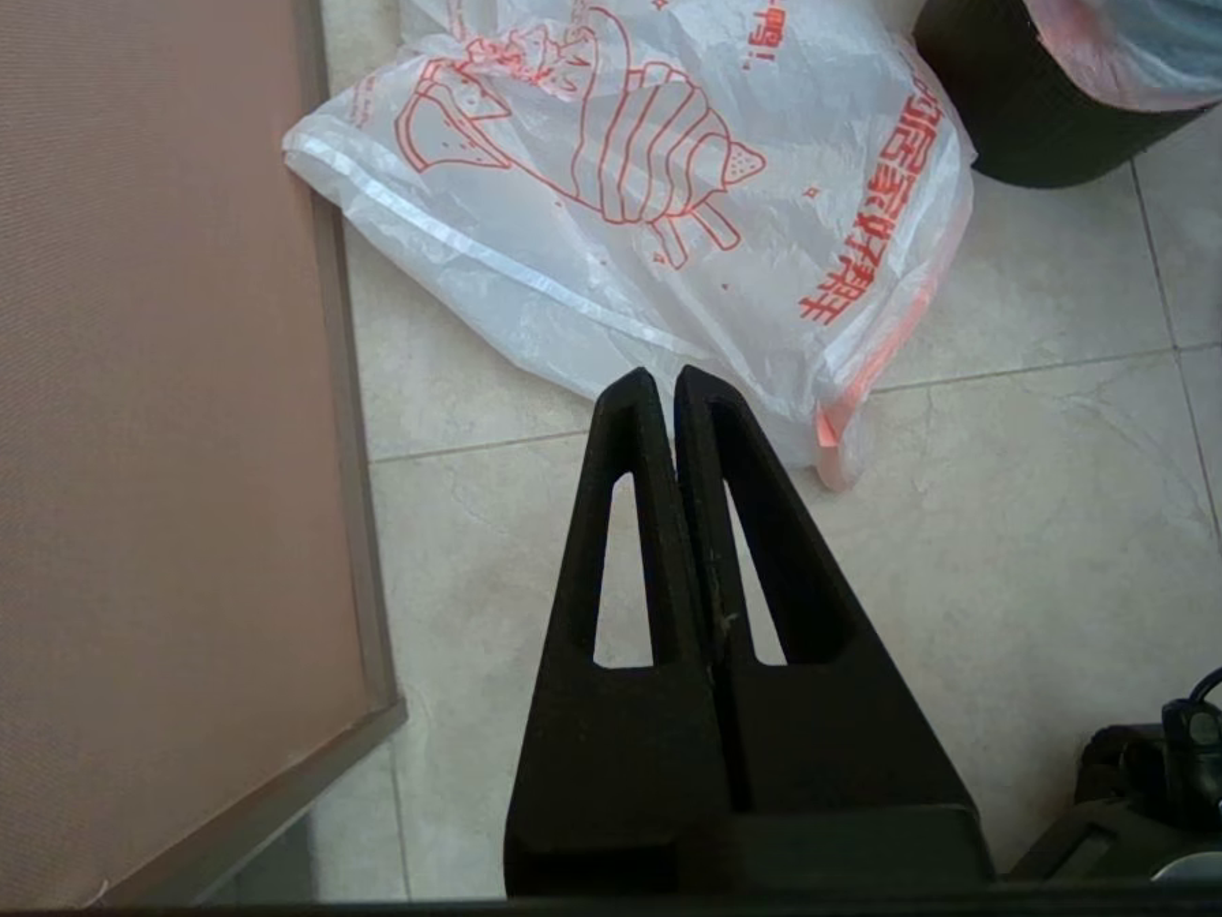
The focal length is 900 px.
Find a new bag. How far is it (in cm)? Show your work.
Pixel: (649, 168)
Edge pixels: (398, 52), (941, 283)
Size in pixels = sqrt((941 - 398)^2 + (283 - 52)^2) = 590 px
True size ≈ 39.7 cm
Depth = focal length * true size / size in pixels = 900 * 39.7 / 590 = 60.6 cm
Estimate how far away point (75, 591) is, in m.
0.330
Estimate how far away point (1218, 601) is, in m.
0.646
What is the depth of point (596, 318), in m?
0.642
